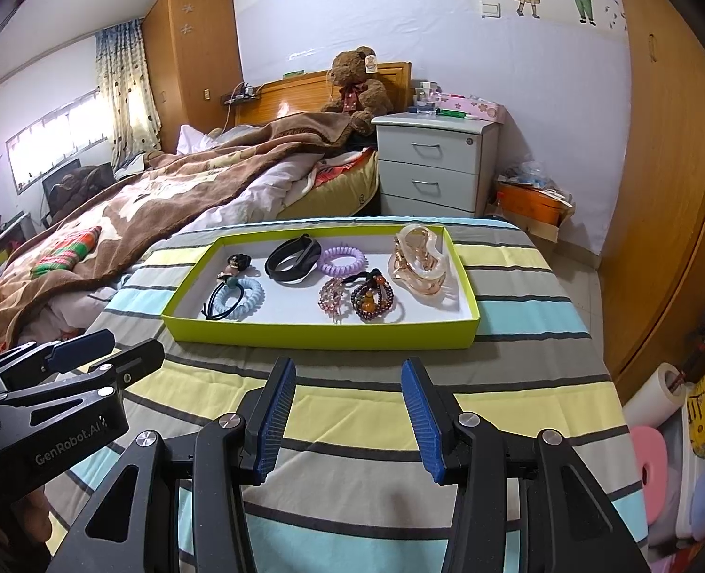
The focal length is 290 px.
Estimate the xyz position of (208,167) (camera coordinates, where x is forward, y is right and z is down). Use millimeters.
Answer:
(1115, -645, -540)

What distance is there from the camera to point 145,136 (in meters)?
1.864

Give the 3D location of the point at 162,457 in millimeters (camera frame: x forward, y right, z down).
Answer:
(58, -54, 48)

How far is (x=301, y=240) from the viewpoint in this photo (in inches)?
12.93

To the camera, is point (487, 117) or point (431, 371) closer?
point (431, 371)

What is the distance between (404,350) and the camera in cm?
22.5

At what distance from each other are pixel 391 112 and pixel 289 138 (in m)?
0.479

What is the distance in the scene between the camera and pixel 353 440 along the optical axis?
169 mm

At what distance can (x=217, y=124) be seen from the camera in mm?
1785

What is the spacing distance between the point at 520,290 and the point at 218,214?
0.640m

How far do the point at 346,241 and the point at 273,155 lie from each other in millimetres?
669

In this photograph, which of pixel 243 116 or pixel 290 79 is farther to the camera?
pixel 243 116

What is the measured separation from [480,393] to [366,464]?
3.76 inches

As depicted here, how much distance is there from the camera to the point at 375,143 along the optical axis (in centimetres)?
106.7

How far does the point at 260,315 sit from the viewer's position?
264 mm

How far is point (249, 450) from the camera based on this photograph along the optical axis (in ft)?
0.221

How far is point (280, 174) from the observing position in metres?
0.794

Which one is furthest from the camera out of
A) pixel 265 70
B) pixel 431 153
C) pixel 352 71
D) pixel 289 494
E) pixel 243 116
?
pixel 243 116

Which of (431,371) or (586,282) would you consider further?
(586,282)

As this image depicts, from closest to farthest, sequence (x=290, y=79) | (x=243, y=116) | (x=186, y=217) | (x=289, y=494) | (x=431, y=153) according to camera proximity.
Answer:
(x=289, y=494)
(x=186, y=217)
(x=431, y=153)
(x=290, y=79)
(x=243, y=116)

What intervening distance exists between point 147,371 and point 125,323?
8.46 inches

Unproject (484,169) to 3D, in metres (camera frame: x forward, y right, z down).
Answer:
(0.913, 0.480, -0.425)

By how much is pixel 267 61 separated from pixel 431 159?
5.270 ft
